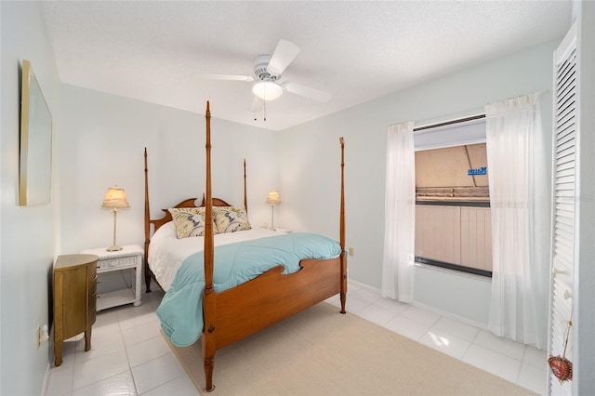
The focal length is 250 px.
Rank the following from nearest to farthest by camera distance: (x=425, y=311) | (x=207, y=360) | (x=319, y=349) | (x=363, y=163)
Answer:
1. (x=207, y=360)
2. (x=319, y=349)
3. (x=425, y=311)
4. (x=363, y=163)

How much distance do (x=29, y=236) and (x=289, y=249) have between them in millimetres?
1659

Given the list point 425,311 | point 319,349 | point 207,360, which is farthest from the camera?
point 425,311

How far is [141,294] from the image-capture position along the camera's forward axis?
3121 millimetres

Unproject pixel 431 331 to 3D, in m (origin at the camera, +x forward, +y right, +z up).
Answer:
(2.35, 1.26, -1.25)

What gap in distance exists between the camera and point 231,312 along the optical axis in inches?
69.6

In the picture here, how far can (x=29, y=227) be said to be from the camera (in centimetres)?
129

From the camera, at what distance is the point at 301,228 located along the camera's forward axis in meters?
4.27

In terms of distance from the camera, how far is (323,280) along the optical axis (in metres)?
2.48

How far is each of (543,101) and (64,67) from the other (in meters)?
4.27

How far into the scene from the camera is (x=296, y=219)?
4.38 m

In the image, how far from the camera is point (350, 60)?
229 centimetres

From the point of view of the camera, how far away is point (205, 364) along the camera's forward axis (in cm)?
164

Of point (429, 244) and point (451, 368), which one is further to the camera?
point (429, 244)

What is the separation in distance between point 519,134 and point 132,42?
10.7 ft

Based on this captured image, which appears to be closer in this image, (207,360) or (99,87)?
(207,360)

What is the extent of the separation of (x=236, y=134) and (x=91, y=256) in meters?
2.64

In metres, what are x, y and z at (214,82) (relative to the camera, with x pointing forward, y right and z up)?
(2.72, -0.90, 1.25)

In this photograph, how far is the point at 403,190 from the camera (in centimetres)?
285

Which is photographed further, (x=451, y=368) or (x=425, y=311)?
(x=425, y=311)

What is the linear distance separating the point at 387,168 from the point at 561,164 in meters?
1.85

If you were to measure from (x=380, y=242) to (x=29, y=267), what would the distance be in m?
3.06

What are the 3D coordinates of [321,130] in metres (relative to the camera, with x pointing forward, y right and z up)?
(3.92, 0.37, 1.05)
